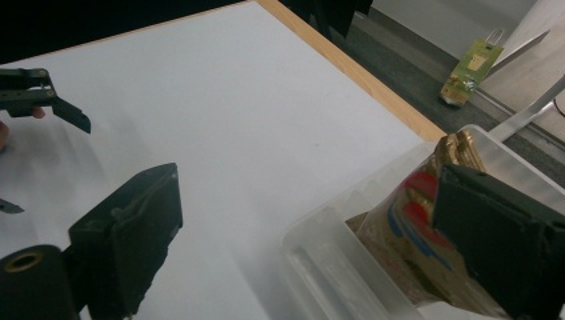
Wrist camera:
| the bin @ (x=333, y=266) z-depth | 0.266 m |
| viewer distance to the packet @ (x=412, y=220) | 0.161 m |
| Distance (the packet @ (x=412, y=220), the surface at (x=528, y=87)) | 1.804 m |
